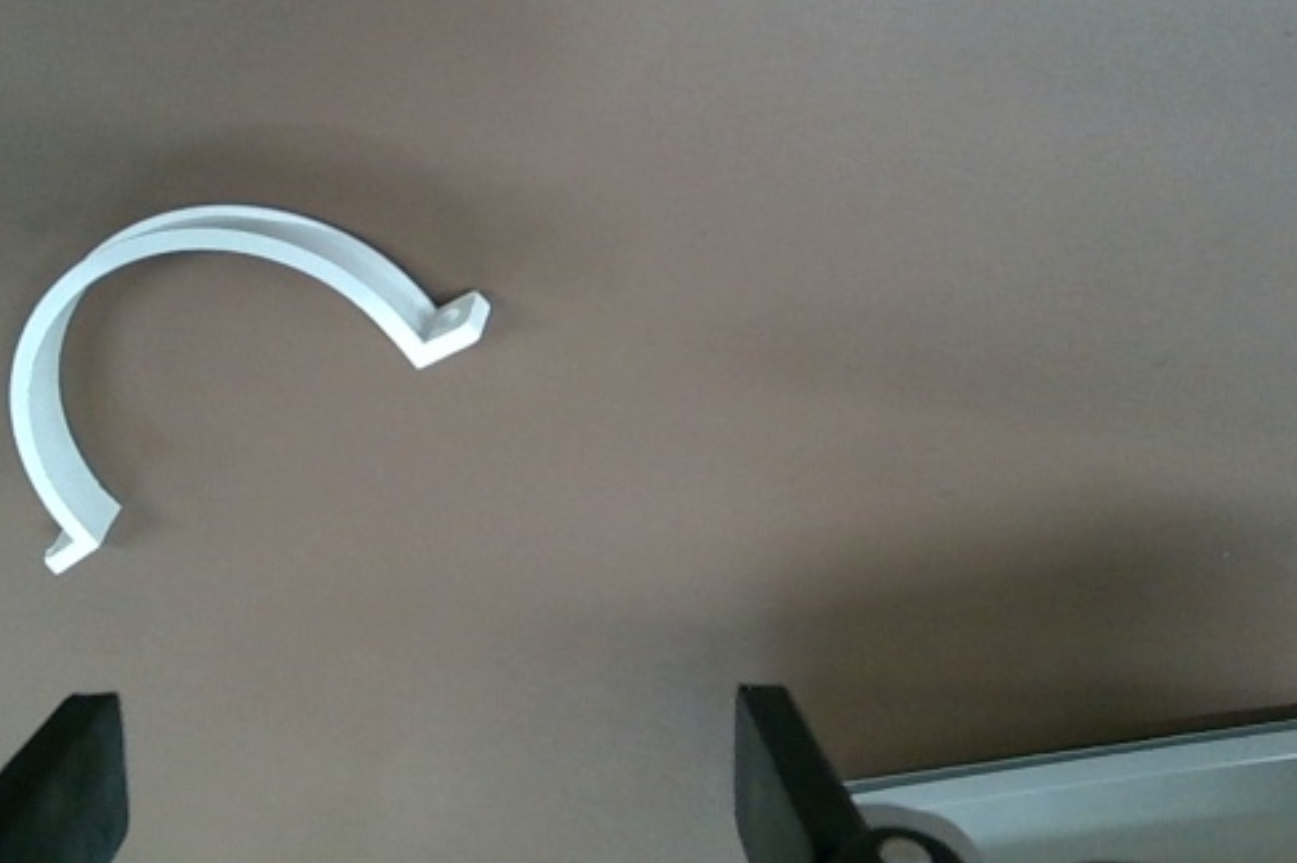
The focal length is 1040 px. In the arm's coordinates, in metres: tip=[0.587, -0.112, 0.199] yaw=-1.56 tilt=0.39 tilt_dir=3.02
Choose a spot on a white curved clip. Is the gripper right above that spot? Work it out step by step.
White curved clip: at (233, 230)
Spot straight below the gripper: (499, 224)
Offset right in the image ≈ -0.086 m
Offset up in the image ≈ 0.005 m
Image right, in the arm's axes = (cos(yaw), sin(yaw)) = (cos(-1.56), sin(-1.56)) = (0.011, -1.000)
Image up, in the arm's axes = (-sin(yaw), cos(yaw)) = (1.000, 0.011)
Move = offset right × image right + offset up × image up = -0.086 × (0.011, -1.000) + 0.005 × (1.000, 0.011) = (0.004, 0.086) m
Target = tip + move = (0.587, -0.112) + (0.004, 0.086) = (0.591, -0.026) m
Distance to move = √(0.004² + 0.086²) = 0.086 m
Lined up (within 0.02 m)? 0.086 ≥ 0.02, so no
